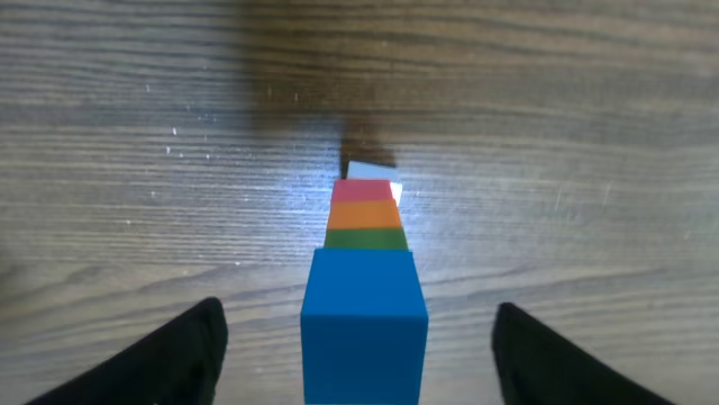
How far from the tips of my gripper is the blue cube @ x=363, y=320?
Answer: 0.014 m.
